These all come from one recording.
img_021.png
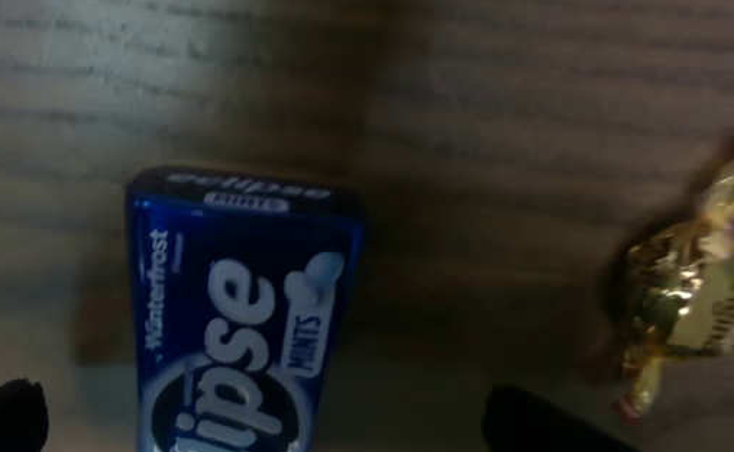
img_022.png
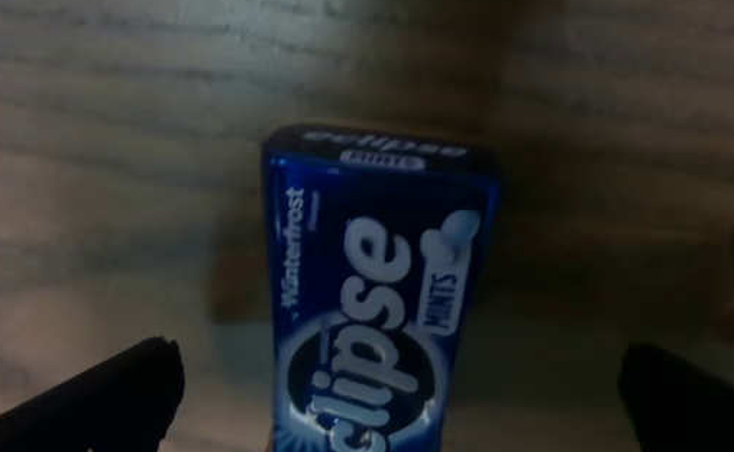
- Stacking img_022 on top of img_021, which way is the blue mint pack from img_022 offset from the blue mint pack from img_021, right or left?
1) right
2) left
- 1
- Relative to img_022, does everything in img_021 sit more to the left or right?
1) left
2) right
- 1
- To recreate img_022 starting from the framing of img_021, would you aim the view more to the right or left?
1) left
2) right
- 1
